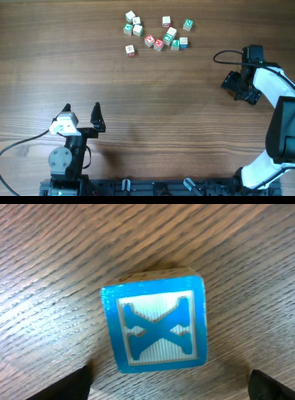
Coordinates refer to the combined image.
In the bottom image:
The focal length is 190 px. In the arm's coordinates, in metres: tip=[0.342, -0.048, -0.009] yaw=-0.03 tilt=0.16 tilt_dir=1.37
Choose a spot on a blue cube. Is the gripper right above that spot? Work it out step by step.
Blue cube: pixel (154, 323)
Where the gripper would land: (168, 375)
Offset right in the image: about -0.005 m
Offset up in the image: about 0.040 m
Image right, in the arm's axes = (cos(yaw), sin(yaw)) = (cos(-0.03), sin(-0.03)) = (1.000, -0.030)
Image up, in the arm's axes = (-sin(yaw), cos(yaw)) = (0.030, 1.000)
Move = offset right * image right + offset up * image up = -0.005 * (1.000, -0.030) + 0.040 * (0.030, 1.000) = (-0.004, 0.040) m
Goal = tip + move = (0.342, -0.048) + (-0.004, 0.040) = (0.338, -0.008) m
Distance to move = sqrt((-0.004)^2 + 0.040^2) = 0.040 m
Lined up (within 0.02 m)? 0.040 >= 0.02, so no
